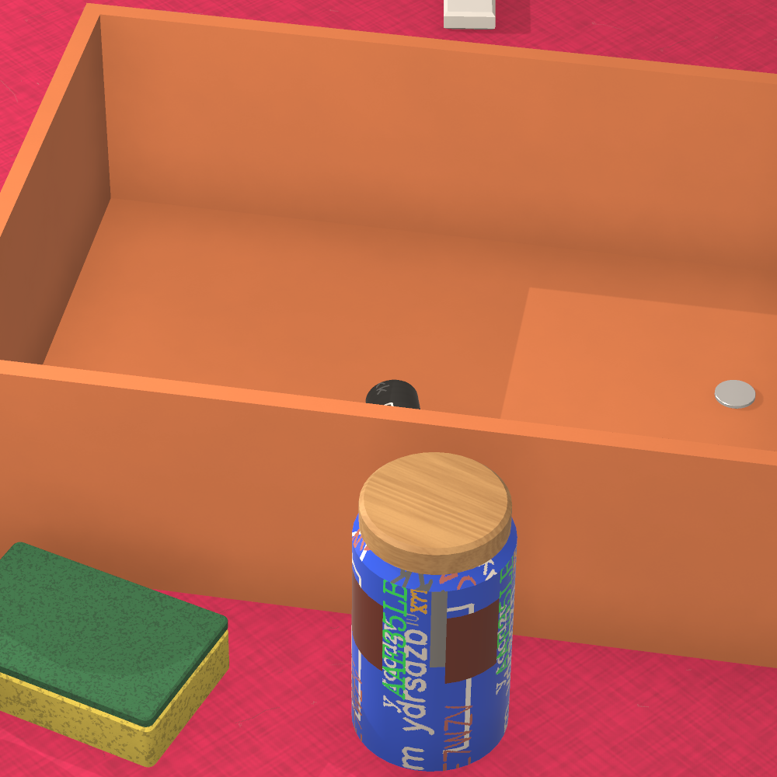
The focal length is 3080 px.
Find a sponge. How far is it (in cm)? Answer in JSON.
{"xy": [102, 654], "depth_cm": 135.1}
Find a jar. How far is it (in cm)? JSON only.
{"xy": [432, 611], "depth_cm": 127.3}
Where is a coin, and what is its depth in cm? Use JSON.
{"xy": [735, 394], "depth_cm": 153.4}
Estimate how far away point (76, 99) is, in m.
1.556
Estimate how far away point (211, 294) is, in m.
1.596
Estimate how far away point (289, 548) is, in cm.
139.8
